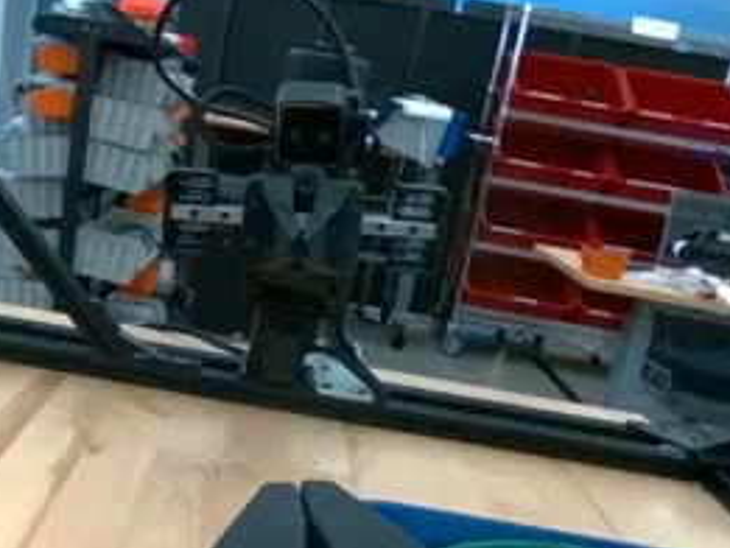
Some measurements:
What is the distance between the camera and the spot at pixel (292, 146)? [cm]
59.1 centimeters
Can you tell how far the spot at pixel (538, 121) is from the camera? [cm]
412.2 centimeters
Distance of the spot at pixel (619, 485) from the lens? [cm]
72.6 centimeters
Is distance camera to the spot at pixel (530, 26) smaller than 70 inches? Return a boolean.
false
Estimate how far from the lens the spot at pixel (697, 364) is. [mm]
3171 millimeters
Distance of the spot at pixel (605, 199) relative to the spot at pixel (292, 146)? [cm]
360.1 centimeters
